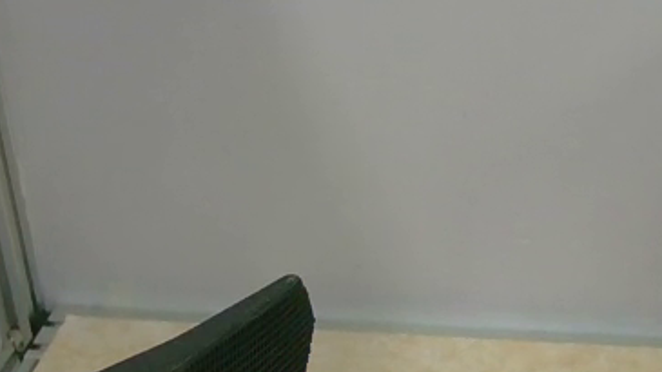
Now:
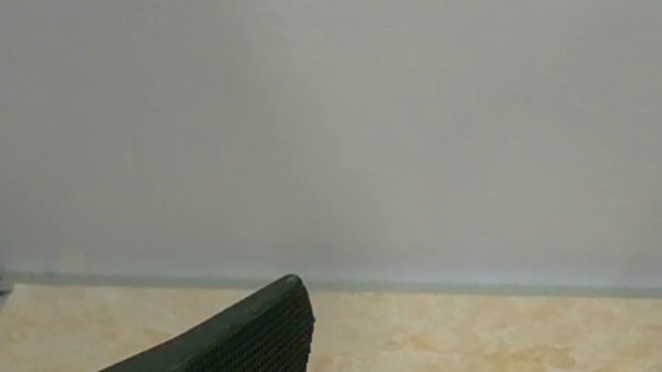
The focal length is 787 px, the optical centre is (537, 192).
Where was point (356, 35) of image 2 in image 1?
[400, 86]
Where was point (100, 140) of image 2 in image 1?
[155, 180]
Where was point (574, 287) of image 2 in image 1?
[601, 335]
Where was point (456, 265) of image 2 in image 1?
[487, 310]
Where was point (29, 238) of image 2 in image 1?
[82, 272]
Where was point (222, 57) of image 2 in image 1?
[273, 104]
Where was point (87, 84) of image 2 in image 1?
[147, 127]
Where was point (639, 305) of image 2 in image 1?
out of view
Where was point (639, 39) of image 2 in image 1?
out of view
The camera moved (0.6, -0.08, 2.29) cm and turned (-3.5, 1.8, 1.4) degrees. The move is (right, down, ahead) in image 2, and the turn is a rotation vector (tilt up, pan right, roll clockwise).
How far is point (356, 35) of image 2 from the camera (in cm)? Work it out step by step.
In image 1: (400, 86)
Lens distortion: small
Corrected for the turn = (400, 86) rotated by (3.5, -1.8, -1.4) degrees = (370, 40)
Disparity in x = 370 − 356 = 14 px
Pixels from centre = 370 − 537 = -167 px
Depth = (focal length × move right − pixels from centre × move ahead) ÷ disparity = (787 × 0.6 − (-167) × 2.29) ÷ 14 = (472.2 − (-382.43)) ÷ 14 = 854.63 ÷ 14 = 61.0 cm
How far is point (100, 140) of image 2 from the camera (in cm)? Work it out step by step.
In image 1: (155, 180)
Lens distortion: small
Corrected for the turn = (155, 180) rotated by (3.5, -1.8, -1.4) degrees = (122, 141)
Disparity in x = 122 − 100 = 22 px
Pixels from centre = 122 − 537 = -415 px
Depth = (focal length × move right − pixels from centre × move ahead) ÷ disparity = (787 × 0.6 − (-415) × 2.29) ÷ 22 = (472.2 − (-950.35)) ÷ 22 = 1422.55 ÷ 22 = 64.7 cm
